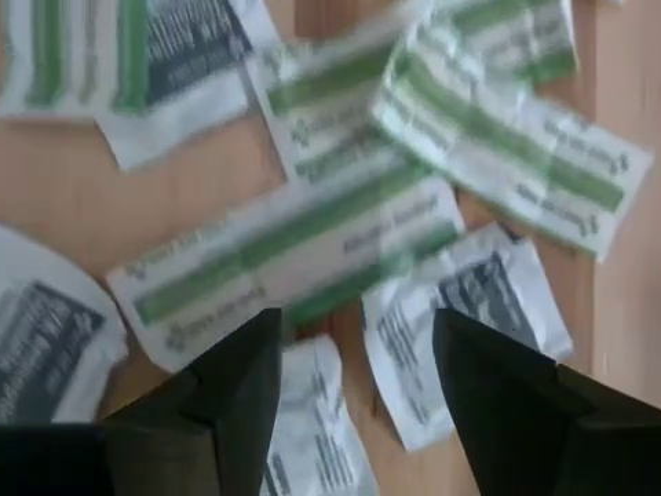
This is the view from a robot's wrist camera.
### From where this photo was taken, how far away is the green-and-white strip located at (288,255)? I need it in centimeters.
11.6 centimeters

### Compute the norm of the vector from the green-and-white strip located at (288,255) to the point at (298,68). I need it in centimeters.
4.8 centimeters

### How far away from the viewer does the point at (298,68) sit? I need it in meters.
0.114 meters

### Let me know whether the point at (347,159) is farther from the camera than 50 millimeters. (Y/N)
Y

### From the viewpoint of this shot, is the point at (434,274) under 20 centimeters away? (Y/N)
Y

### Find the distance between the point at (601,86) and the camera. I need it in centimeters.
13.0 centimeters

